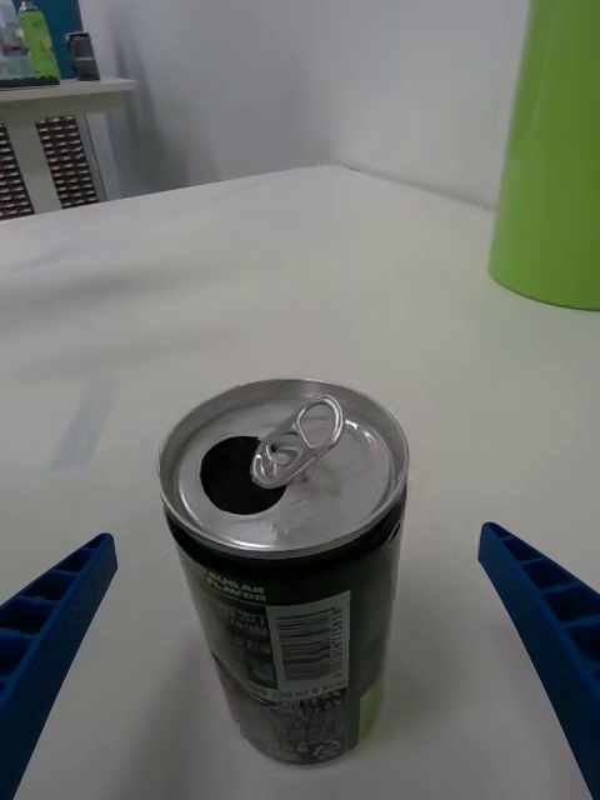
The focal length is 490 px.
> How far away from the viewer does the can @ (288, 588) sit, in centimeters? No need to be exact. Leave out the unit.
9
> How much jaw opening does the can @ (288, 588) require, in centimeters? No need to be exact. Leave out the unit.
5
